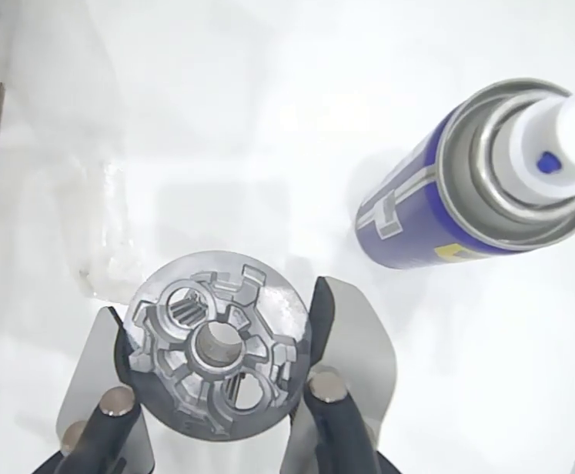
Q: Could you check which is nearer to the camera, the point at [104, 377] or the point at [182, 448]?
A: the point at [104, 377]
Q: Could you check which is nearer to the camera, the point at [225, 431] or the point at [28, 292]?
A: the point at [225, 431]
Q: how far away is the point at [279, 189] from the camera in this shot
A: 7.9 inches
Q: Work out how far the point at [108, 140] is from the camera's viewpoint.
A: 7.9 inches
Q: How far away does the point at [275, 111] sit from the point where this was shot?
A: 8.0 inches
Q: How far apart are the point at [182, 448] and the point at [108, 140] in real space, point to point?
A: 6.9 inches
